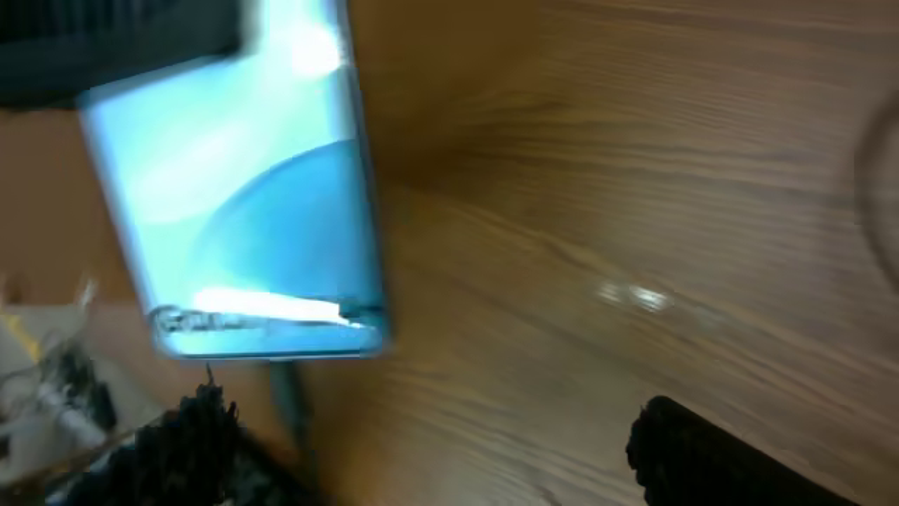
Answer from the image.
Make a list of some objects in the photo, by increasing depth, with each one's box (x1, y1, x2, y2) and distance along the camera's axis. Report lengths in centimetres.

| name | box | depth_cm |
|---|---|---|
| black cable | [854, 93, 899, 294] | 31.7 |
| black plastic object | [88, 382, 118, 432] | 251.1 |

